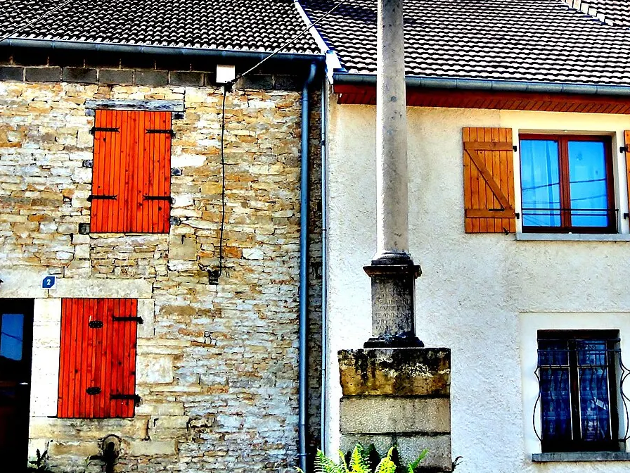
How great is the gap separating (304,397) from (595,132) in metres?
4.51

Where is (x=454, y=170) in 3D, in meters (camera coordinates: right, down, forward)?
(1.56, -0.74, 11.73)

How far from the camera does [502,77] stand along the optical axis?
457 inches

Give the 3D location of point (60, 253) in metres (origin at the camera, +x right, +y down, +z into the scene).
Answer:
(-2.77, 0.17, 11.84)

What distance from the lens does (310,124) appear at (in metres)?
12.2

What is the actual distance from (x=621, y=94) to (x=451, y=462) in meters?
6.65

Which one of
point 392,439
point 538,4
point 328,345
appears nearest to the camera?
point 392,439

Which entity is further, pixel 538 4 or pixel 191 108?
pixel 538 4

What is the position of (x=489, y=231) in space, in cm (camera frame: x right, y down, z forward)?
(194, -6, 1161)

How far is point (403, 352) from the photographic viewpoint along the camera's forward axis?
6.31 metres

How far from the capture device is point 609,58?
40.7ft

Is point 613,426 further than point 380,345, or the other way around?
point 613,426

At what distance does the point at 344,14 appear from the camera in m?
13.5

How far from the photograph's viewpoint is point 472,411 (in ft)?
37.1

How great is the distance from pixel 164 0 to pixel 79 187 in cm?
351

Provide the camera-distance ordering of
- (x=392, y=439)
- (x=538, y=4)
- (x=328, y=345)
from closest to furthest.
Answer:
(x=392, y=439) < (x=328, y=345) < (x=538, y=4)

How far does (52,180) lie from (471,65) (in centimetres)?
487

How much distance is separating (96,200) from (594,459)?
6.13 metres

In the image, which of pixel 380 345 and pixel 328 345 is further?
pixel 328 345

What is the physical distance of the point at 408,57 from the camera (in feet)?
39.2

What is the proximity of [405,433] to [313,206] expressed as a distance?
5.98 m

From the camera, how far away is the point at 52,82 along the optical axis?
12.1 meters

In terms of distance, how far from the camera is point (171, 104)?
12172 millimetres
